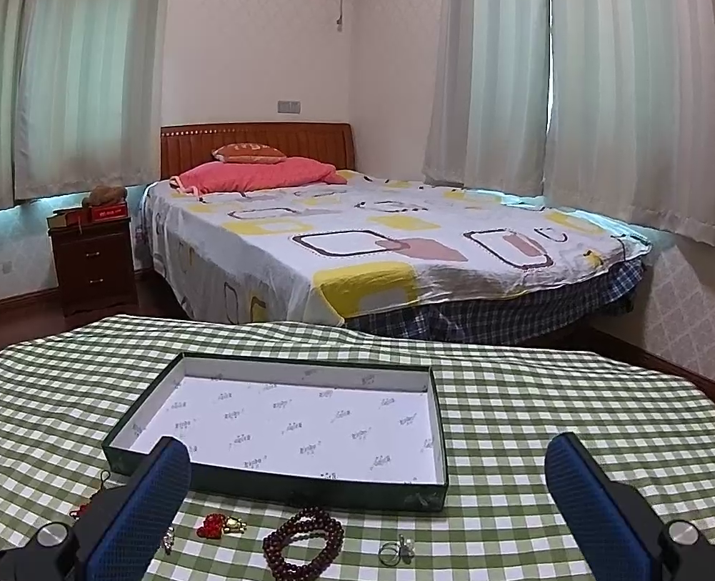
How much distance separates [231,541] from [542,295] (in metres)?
1.041

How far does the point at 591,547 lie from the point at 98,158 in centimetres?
270.1

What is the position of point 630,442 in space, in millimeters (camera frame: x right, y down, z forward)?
(325, 175, 424)

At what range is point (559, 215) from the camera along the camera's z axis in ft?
5.426

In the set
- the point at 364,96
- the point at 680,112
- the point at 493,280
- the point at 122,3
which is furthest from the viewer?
the point at 364,96

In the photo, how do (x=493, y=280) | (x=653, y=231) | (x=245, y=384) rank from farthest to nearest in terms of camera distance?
(x=653, y=231) > (x=493, y=280) > (x=245, y=384)

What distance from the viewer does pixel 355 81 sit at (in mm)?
2961

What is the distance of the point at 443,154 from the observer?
89.52 inches

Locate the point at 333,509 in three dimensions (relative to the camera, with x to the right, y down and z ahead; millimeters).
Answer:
(-21, 191, 349)

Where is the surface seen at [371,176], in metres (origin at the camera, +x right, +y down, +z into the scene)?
(0.097, -0.785, 2.958)

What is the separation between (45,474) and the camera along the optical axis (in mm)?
345

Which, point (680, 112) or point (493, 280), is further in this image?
point (680, 112)

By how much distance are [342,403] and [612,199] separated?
60.69 inches

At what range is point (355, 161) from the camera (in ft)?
10.308

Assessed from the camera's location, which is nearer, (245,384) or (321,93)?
(245,384)

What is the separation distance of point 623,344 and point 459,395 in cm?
152.1

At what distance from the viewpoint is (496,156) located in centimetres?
199.4

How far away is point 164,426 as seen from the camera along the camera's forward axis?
1.469 ft

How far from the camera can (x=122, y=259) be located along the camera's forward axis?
211.0cm

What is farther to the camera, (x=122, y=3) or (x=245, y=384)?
(x=122, y=3)

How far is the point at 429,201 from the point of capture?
6.053ft

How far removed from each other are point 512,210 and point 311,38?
202.6 centimetres

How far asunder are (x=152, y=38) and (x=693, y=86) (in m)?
2.660
